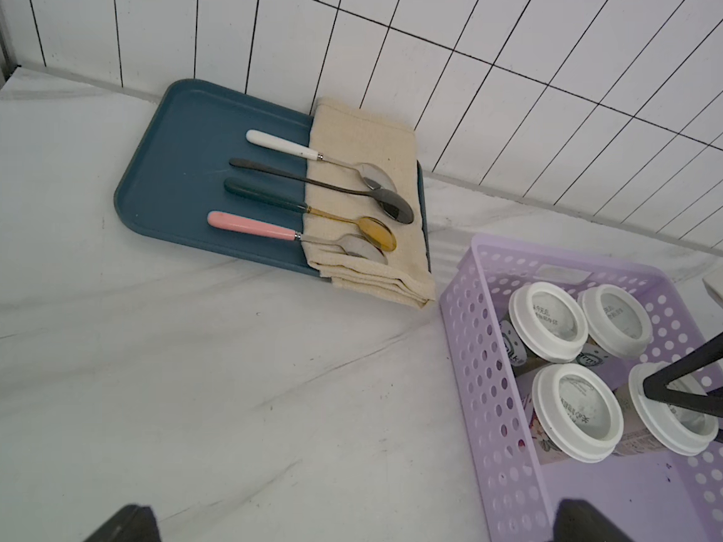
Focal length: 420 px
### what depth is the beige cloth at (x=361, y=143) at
20.1 inches

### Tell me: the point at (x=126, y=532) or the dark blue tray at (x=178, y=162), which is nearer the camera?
the point at (x=126, y=532)

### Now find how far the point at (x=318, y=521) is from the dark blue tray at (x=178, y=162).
13.3 inches

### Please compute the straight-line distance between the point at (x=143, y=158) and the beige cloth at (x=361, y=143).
9.6 inches

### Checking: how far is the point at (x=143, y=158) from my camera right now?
16.1 inches

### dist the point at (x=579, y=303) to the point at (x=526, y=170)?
10.2 inches

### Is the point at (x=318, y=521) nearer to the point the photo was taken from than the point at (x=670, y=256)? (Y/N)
Y

